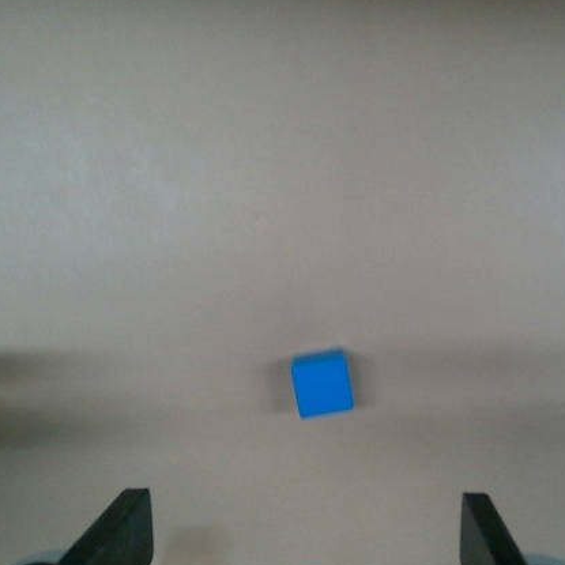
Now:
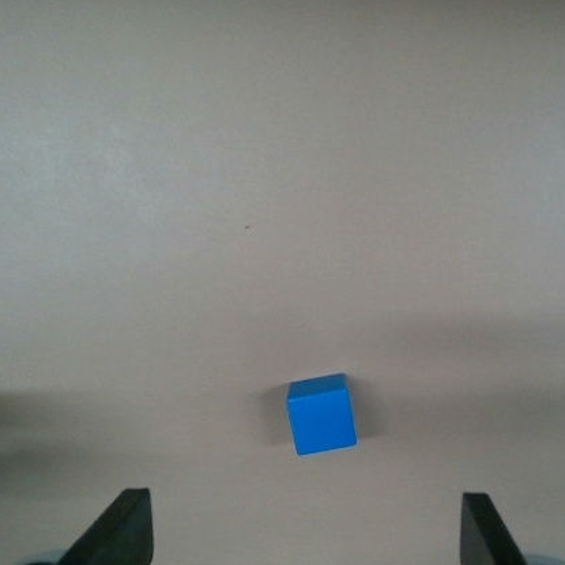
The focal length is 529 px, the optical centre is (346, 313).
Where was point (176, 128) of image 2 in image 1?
[194, 127]
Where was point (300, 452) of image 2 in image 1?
[302, 415]
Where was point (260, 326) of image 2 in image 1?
[268, 304]
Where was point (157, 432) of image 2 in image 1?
[173, 400]
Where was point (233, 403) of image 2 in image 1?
[242, 374]
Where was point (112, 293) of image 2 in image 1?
[135, 273]
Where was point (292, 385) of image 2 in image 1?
[295, 357]
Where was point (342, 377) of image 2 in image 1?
[341, 352]
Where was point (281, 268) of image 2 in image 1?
[286, 252]
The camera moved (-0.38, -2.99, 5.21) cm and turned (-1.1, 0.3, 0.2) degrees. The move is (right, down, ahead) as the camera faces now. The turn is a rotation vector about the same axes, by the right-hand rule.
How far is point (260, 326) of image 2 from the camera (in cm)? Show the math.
Same point in image 1: (268, 304)
Lens distortion: small
Without the rotation = (268, 304) rotated by (1.1, -0.3, -0.2) degrees = (265, 294)
Parallax in y = 294 - 326 = -32 px
Pixels from centre = 294 - 313 = -19 px
Depth = (focal length × move down - pixels from centre × move ahead) / parallax = (529 × (-2.99) - (-19) × 5.21) / (-32) = (-1581.71 - (-98.99)) / (-32) = -1482.72 / (-32) = 46.3 cm
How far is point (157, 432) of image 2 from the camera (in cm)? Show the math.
Same point in image 1: (173, 400)
Lens distortion: small
Without the rotation = (173, 400) rotated by (1.1, -0.3, -0.2) degrees = (171, 390)
Parallax in y = 390 - 432 = -42 px
Pixels from centre = 390 - 313 = 77 px
Depth = (focal length × move down - pixels from centre × move ahead) / parallax = (529 × (-2.99) - 77 × 5.21) / (-42) = (-1581.71 - 401.17) / (-42) = -1982.88 / (-42) = 47.2 cm
